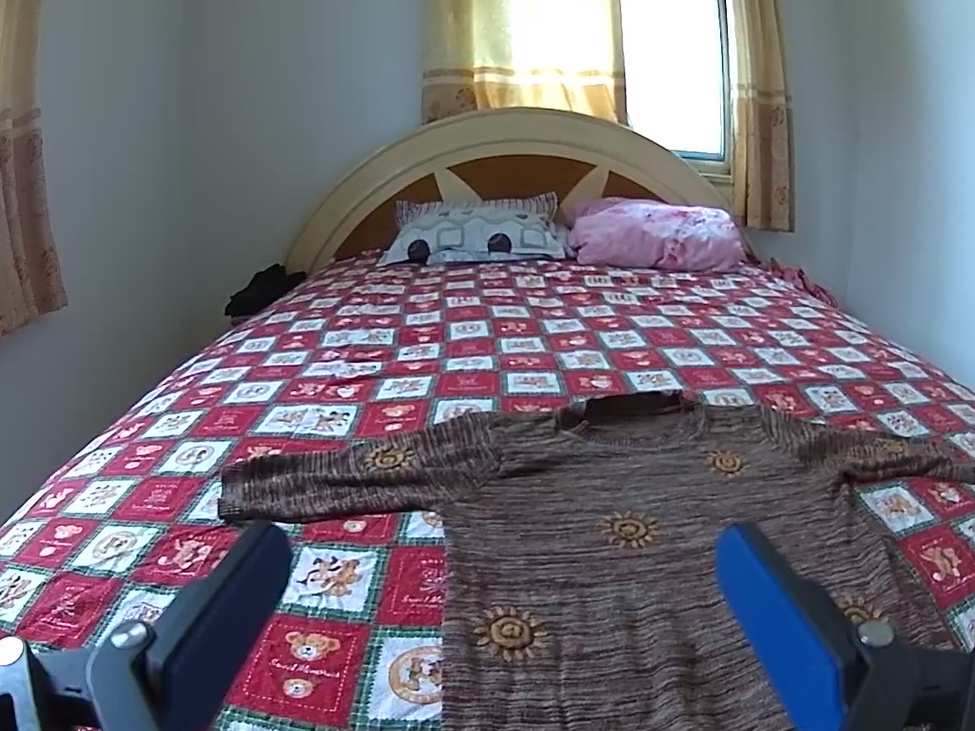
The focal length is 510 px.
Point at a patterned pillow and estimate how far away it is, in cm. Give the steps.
Pixel: (474, 231)
Edges: (398, 233), (563, 226)
Apparent size = sqrt((563 - 398)^2 + (233 - 226)^2) = 165 px
Real size: about 58.5 cm
Depth = focal length * real size / apparent size = 510 * 58.5 / 165 = 180.8 cm
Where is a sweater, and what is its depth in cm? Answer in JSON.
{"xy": [622, 604], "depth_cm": 36.0}
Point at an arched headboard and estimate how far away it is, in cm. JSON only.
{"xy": [515, 131], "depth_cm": 177.7}
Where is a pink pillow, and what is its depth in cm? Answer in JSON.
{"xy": [651, 231], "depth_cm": 155.1}
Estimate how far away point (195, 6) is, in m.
1.529
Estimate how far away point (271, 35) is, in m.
1.637
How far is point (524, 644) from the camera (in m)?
0.328
